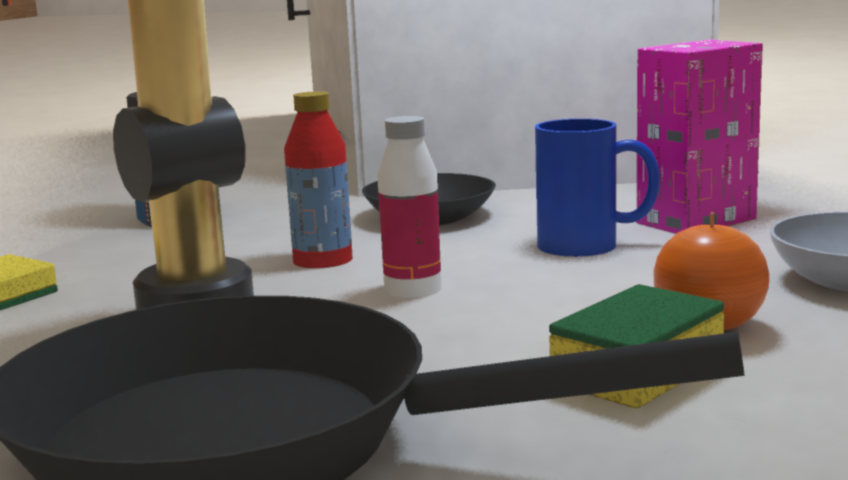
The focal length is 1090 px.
What's the depth of the bottle at x=409, y=211 in this frame? (in cm)
82.9
Could you tell me how far apart the mug at x=583, y=186 and the bottle at x=409, y=211 really are? (in cm)
17.1
How far do you reckon the pan at x=276, y=388 is from pixel x=542, y=110? (in cm)
58.6
Is the separation between the mug at x=583, y=186 and the camera under 68 centimetres?
No
Estimate, in the real 3D scene, the distance from pixel x=513, y=36 to pixel x=317, y=37. (in cm)
61.3
How far back from the lens is the pan at x=276, y=388? (in cm)
67.6
how much further back is pixel x=589, y=20 compared to pixel x=680, y=219
(in cm)
16.6
Find the distance between pixel x=542, y=110 and the camera. (in cm)
116.9
